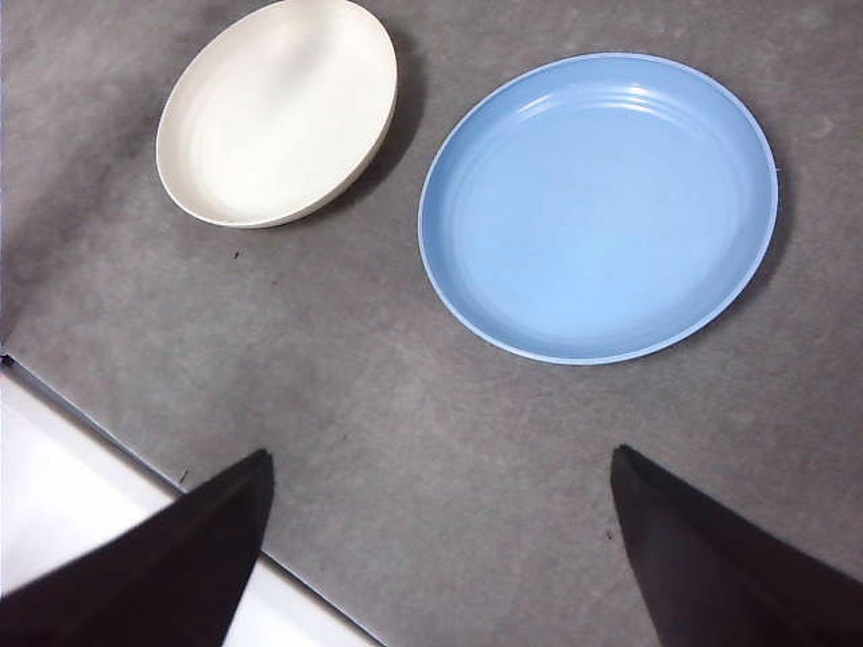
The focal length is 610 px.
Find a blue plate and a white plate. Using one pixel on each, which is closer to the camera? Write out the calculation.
Blue plate: pixel (598, 202), depth ≈ 36.9 cm
White plate: pixel (277, 115), depth ≈ 47.5 cm
Comparison: 36.9 < 47.5
Answer: blue plate
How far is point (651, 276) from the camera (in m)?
0.344
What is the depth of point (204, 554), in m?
0.093
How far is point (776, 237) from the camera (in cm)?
33.5
